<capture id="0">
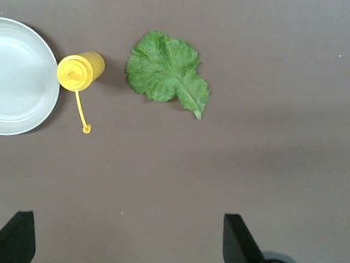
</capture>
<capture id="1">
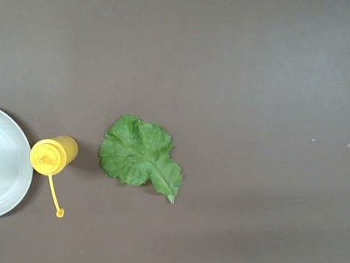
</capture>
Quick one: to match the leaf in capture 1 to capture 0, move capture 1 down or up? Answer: up
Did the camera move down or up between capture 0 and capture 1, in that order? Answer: up
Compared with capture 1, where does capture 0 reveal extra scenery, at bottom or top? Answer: bottom
